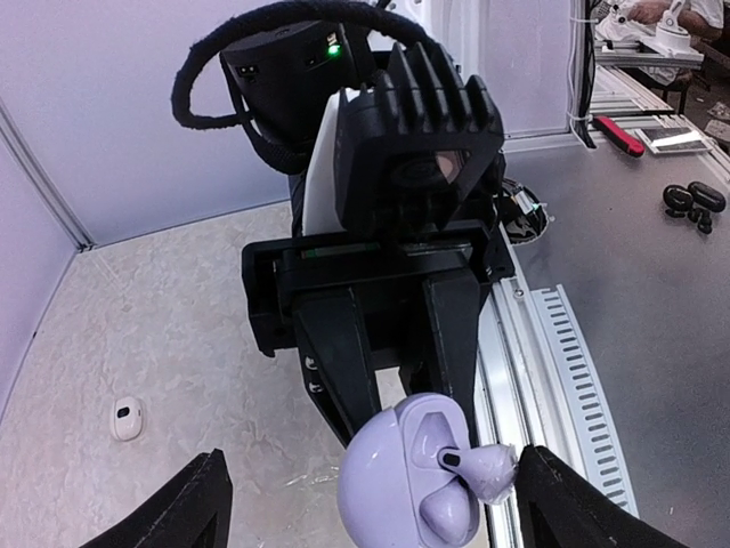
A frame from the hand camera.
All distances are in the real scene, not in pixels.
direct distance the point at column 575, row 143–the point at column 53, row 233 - 1.024m
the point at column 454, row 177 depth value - 0.096m
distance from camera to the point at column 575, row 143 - 0.594m
